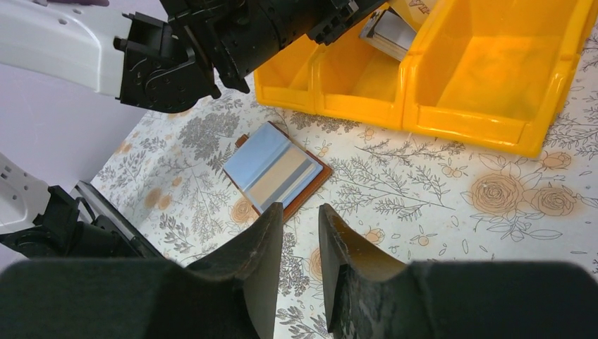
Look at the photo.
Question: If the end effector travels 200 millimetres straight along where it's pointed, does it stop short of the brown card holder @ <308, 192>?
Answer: no

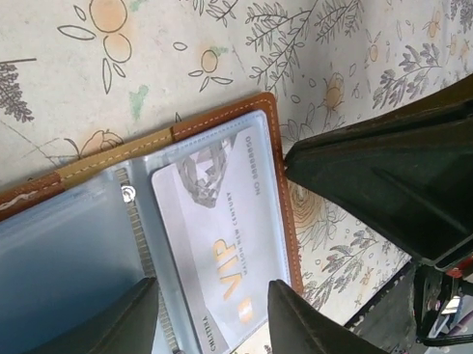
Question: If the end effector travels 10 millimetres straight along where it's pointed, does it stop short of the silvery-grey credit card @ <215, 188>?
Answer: yes

